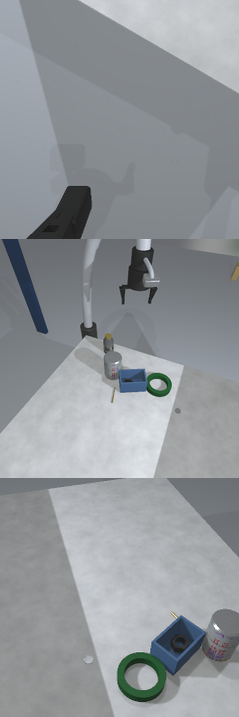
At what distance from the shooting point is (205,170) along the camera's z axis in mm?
1331

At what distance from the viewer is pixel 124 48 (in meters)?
1.165

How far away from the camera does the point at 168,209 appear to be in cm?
142.8

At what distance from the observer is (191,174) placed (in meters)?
1.346

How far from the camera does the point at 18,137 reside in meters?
1.366

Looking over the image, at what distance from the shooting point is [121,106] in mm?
1260

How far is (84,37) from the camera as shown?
1168 mm

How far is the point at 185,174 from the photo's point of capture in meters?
1.349

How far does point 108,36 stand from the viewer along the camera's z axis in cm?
115.4
